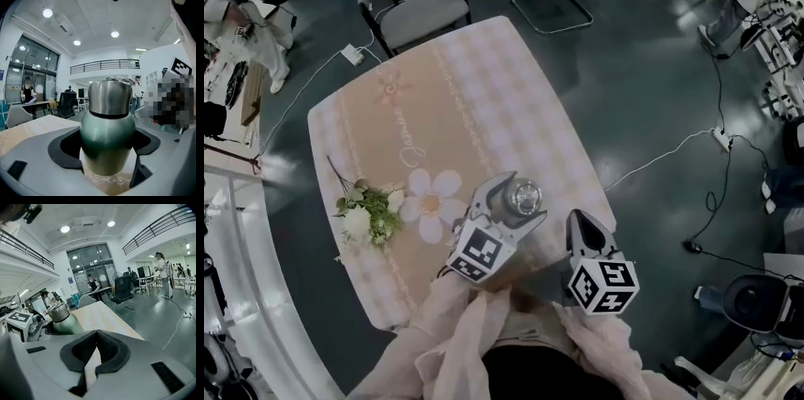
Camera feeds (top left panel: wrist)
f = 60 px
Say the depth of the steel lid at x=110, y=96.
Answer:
Around 7.9cm
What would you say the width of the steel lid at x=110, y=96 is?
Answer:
Around 6.7cm
